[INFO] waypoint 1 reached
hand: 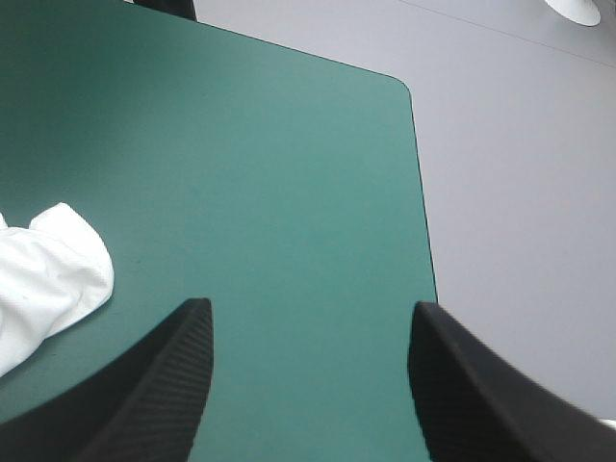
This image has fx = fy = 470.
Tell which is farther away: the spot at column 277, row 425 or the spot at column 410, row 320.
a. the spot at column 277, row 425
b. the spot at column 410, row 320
b.
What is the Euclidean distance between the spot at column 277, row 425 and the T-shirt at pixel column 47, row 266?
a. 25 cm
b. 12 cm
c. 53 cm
a.
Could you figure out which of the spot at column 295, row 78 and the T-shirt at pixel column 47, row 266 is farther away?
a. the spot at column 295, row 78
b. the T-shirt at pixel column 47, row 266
a.
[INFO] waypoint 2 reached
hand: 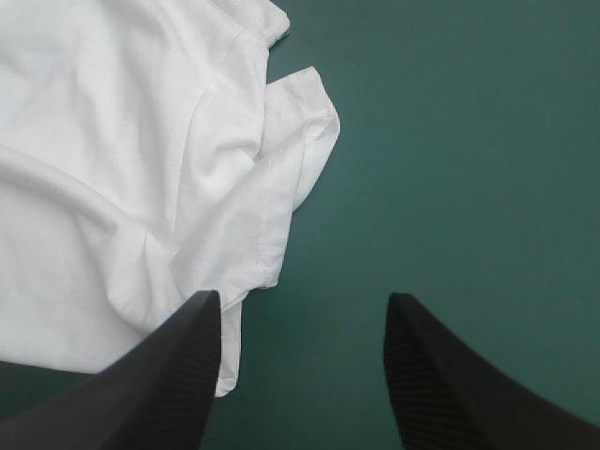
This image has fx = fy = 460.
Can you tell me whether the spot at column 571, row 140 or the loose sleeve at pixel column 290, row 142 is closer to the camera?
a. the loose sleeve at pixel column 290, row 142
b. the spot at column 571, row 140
a.
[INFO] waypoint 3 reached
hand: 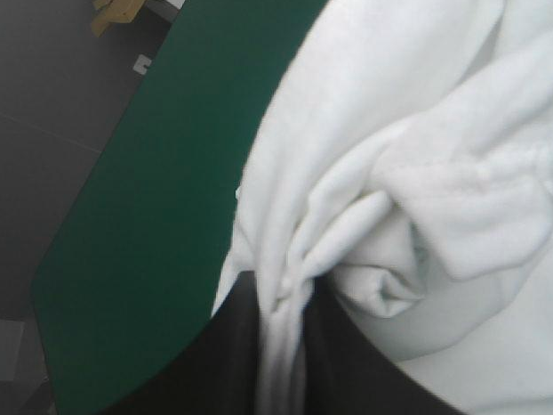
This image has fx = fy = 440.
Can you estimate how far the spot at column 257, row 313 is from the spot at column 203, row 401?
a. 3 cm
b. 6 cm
a.
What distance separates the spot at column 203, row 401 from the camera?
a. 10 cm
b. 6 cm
b.
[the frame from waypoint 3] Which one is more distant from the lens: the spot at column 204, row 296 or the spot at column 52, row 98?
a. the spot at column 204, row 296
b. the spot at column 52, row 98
b.
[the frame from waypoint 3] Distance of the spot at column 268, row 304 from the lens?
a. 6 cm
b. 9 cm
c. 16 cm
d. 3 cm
b.
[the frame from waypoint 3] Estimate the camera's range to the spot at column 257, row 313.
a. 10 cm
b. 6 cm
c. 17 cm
a.
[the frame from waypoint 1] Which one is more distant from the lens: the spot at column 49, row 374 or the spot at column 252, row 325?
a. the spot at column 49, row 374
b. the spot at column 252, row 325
b.
